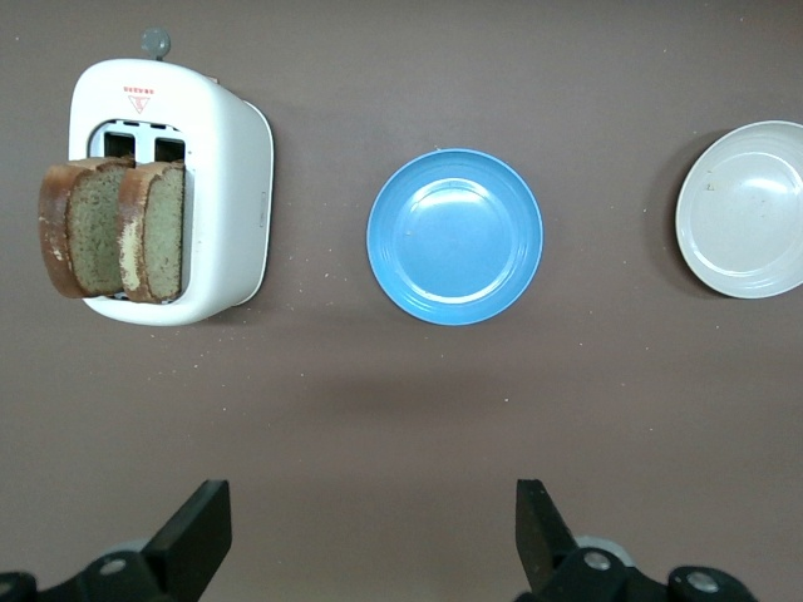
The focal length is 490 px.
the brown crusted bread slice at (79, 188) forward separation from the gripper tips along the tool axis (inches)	7.4
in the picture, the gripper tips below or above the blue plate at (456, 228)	below
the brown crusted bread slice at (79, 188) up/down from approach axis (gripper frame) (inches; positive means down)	-5.1
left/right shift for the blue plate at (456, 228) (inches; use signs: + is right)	2.7
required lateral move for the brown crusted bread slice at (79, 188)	left
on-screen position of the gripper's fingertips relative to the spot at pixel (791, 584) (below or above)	above
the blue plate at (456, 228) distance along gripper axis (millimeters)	411
